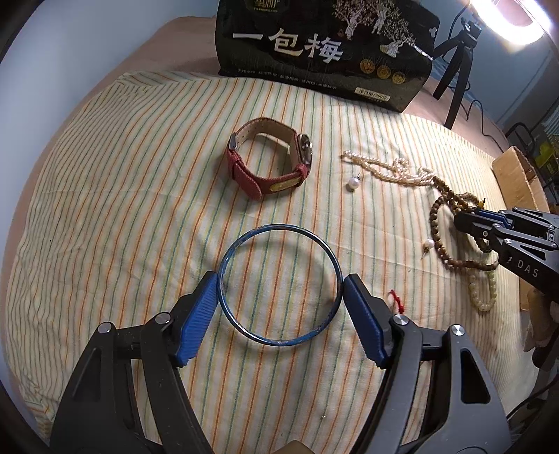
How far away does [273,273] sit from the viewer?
126 millimetres

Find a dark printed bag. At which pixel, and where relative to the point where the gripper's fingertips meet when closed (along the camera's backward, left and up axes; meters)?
(325,52), offset (-0.037, -0.047, 0.207)

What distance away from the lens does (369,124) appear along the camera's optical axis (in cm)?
19.5

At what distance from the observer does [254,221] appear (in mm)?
137

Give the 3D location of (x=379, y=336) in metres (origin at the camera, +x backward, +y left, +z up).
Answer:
(-0.066, -0.037, -0.044)

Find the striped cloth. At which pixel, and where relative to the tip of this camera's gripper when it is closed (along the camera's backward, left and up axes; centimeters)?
[122,209], offset (0.6, 11.3, 4.3)

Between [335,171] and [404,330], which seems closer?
[404,330]

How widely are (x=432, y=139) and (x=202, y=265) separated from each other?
0.939 feet

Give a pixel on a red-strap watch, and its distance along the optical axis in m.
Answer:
[268,162], 0.156 m

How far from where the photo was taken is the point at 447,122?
246mm

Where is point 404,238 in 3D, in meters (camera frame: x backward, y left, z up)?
(-0.146, -0.096, -0.014)

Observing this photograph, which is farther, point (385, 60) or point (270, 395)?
point (385, 60)

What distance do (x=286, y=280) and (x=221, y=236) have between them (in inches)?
1.89

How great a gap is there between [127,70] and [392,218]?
38.4 cm

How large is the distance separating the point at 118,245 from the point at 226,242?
7.8cm

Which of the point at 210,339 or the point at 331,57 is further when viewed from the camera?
the point at 331,57

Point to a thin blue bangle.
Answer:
(280,228)

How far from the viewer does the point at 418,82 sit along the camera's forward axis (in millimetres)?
171

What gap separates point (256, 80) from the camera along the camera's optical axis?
0.628 feet

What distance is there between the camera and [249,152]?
157 mm

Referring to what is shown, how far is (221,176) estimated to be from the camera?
0.477 ft
